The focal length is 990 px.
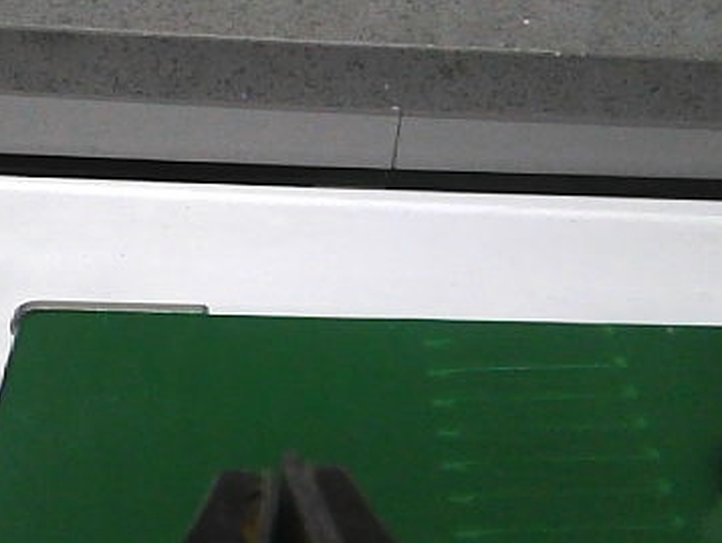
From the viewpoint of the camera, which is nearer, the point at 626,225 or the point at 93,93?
the point at 93,93

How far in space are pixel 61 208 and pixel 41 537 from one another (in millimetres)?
272

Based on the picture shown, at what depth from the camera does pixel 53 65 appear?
0.53m

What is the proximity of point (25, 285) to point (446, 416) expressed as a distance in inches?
9.78

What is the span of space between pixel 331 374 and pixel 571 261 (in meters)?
0.22

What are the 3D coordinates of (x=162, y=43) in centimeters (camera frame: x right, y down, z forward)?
(-10.5, -12.0, 51.9)

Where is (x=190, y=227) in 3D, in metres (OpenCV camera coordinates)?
(-0.096, -0.025, 0.550)

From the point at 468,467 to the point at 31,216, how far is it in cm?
30.8

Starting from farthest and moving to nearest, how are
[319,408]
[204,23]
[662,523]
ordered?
[204,23] → [319,408] → [662,523]

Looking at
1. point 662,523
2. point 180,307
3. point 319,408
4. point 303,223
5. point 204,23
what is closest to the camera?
point 662,523

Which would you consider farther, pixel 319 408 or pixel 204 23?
pixel 204 23

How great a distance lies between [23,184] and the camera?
0.56 m

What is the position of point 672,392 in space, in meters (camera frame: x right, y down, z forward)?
(0.120, 0.047, 0.396)

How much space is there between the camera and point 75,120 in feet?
1.82

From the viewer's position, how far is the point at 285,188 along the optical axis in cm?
58.6

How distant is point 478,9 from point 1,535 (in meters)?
0.39

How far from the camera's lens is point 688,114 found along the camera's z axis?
22.31 inches

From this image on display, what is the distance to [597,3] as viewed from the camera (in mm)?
582

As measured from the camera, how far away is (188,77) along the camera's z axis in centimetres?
53.5

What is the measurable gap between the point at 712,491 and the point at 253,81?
31.2 cm

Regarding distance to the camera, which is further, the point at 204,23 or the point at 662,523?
the point at 204,23

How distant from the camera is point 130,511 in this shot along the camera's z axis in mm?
329

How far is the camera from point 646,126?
0.57m
